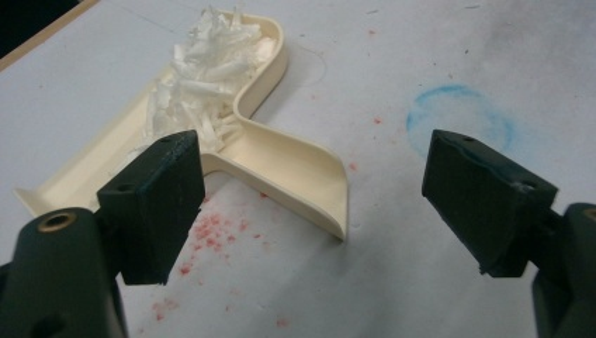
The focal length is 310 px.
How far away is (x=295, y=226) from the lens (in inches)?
5.49

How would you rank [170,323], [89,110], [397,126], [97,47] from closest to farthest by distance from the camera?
[170,323] → [397,126] → [89,110] → [97,47]

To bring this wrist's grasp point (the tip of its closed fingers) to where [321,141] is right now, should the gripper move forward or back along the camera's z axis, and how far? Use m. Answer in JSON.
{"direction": "forward", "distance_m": 0.052}

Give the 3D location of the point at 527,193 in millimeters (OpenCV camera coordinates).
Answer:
(50, 5, 66)

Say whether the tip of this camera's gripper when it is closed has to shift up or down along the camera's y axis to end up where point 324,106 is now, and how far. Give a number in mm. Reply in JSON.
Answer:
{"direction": "up", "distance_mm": 31}

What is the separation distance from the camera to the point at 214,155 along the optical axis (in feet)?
0.500

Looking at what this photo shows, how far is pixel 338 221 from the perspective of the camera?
0.134 metres

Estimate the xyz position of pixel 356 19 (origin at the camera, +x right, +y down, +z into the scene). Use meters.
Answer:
(0.039, -0.101, 0.204)

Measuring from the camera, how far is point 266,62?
17.6 centimetres

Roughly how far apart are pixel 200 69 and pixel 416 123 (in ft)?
0.388

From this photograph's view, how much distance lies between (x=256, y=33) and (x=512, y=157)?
15.8cm

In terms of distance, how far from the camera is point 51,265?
57 mm

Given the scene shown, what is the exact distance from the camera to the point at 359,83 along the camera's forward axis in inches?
6.83

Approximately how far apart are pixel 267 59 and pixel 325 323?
0.148m

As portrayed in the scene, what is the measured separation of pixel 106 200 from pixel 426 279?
4.28 inches

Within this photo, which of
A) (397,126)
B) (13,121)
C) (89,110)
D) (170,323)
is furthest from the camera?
(13,121)

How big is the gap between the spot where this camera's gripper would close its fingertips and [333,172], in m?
0.038

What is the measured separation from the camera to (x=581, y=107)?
0.133 metres

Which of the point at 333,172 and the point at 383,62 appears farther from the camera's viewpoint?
the point at 383,62

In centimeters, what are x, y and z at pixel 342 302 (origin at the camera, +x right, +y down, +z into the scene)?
(1.7, 5.1, 11.8)

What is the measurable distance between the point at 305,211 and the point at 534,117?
112 mm

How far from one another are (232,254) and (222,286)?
1.4 cm

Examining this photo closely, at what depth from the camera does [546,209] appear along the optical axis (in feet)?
0.222

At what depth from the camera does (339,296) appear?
12.0 centimetres

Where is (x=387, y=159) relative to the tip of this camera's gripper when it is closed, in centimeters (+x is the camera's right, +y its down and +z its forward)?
(3.7, 0.0, 3.7)

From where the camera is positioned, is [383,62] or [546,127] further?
[383,62]
